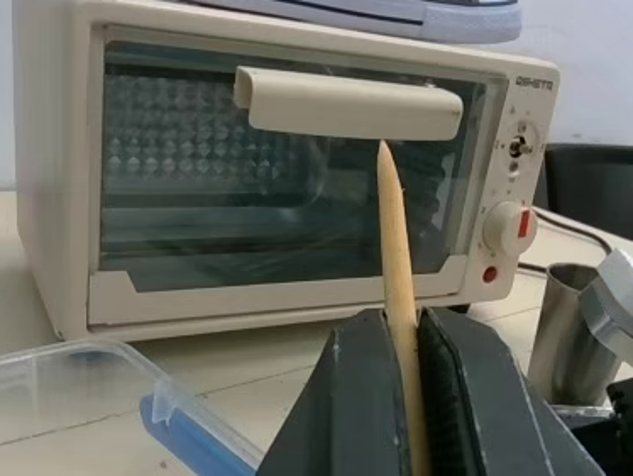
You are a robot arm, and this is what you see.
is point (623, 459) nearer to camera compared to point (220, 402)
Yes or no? Yes.
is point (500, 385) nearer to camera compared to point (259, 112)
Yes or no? Yes.
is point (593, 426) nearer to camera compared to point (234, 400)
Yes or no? Yes.
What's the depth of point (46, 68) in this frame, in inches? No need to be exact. The depth is 14 inches.
